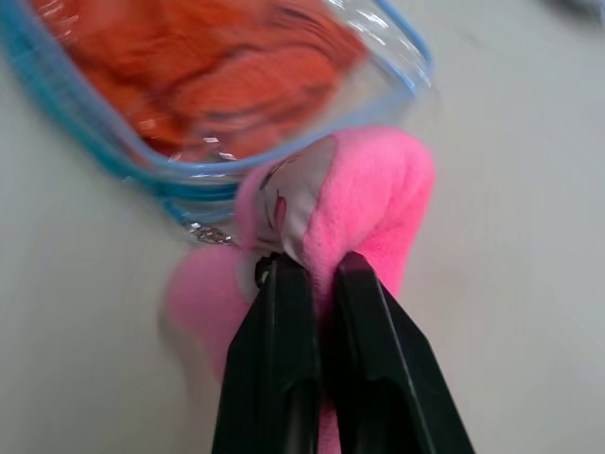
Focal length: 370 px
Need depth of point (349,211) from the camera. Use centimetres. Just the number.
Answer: 7.9
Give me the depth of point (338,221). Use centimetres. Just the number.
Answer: 7.7
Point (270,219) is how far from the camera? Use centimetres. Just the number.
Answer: 8.6
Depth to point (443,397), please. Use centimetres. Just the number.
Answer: 5.7
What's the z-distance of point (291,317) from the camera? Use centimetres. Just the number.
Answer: 6.3
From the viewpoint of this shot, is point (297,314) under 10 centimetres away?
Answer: yes
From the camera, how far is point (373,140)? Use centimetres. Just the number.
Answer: 8.7
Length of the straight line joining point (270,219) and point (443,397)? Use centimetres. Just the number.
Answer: 4.9
